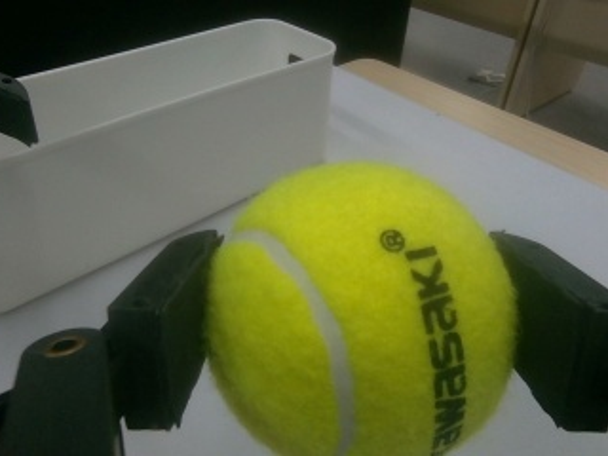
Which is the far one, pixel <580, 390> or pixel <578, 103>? Pixel <578, 103>
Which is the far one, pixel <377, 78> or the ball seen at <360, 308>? Pixel <377, 78>
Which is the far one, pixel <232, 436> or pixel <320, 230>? Pixel <232, 436>
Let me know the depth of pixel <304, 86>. 28.6 centimetres
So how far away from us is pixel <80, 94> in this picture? 28.2 centimetres
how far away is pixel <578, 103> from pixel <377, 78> 175.5 centimetres
